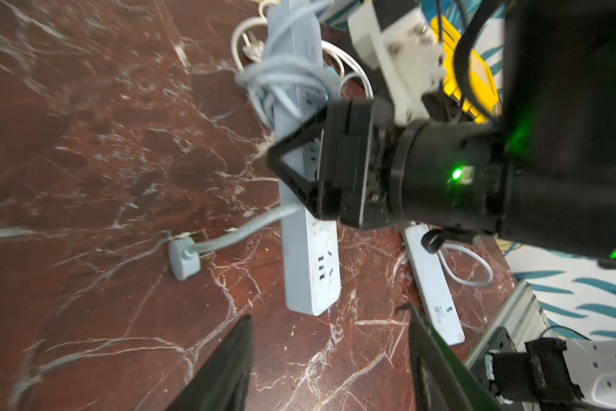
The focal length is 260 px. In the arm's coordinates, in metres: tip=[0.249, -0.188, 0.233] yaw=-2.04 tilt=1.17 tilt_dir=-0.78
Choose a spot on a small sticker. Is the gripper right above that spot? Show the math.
Small sticker: pixel (439, 309)
Going straight down, the gripper lands at: (188, 349)
Gap right in the picture ≈ 0.342 m
Gap up in the picture ≈ 0.058 m
Picture right, in the arm's axes = (cos(yaw), sin(yaw)) = (cos(-2.04), sin(-2.04)) = (-0.452, -0.892)
Picture up, in the arm's axes = (-sin(yaw), cos(yaw)) = (0.892, -0.452)
Move = gap right * picture right + gap up * picture up = 0.342 * (-0.452, -0.892) + 0.058 * (0.892, -0.452) = (-0.103, -0.331) m
Goal = tip + move = (0.249, -0.188) + (-0.103, -0.331) = (0.146, -0.519) m
Distance to move = sqrt((-0.103)^2 + (-0.331)^2) = 0.347 m
Lined up (within 0.02 m)? 0.347 >= 0.02, so no
